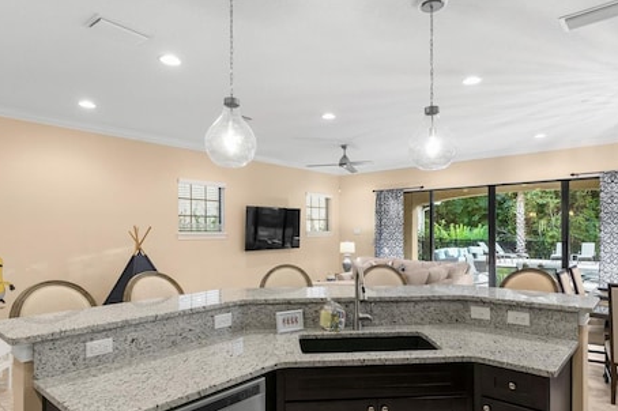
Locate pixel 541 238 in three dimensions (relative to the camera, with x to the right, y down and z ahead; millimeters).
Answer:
(3982, 586, 6590)

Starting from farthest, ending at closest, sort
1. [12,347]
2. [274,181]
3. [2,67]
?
[274,181] > [2,67] > [12,347]

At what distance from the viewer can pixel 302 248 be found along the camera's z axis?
324 inches

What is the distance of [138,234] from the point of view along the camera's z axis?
556 centimetres

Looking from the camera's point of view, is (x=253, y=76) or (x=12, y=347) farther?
(x=253, y=76)

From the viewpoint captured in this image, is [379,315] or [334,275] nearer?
[379,315]

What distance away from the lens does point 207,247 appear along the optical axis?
645 centimetres

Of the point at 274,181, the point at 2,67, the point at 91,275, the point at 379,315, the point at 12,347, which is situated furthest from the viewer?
the point at 274,181

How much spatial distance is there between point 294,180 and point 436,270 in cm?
335

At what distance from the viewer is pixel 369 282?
3.91 meters

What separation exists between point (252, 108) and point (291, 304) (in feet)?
9.00

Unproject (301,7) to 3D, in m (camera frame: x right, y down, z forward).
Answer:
(-0.04, -1.22, 2.54)

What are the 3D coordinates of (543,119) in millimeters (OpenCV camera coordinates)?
(2929, -1062, 4889)

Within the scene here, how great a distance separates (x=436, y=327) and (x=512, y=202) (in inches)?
211

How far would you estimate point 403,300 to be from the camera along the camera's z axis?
100 inches

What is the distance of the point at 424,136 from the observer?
287 cm

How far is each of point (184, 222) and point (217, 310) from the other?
13.7 ft

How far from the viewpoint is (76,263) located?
16.3ft

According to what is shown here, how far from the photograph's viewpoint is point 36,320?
1949 millimetres

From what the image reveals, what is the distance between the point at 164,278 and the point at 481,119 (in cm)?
411

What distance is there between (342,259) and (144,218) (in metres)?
4.70

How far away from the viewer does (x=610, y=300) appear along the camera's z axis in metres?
3.23

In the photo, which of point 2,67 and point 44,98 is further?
point 44,98
